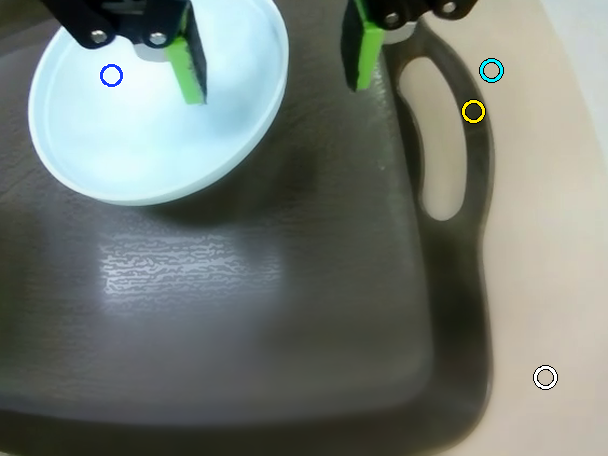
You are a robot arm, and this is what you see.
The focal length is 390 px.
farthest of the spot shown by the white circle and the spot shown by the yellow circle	The spot shown by the yellow circle
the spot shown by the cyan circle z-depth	18.9 centimetres
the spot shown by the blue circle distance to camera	16.5 centimetres
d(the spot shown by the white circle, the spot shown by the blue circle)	26.1 centimetres
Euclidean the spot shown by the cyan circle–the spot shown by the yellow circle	3.1 centimetres
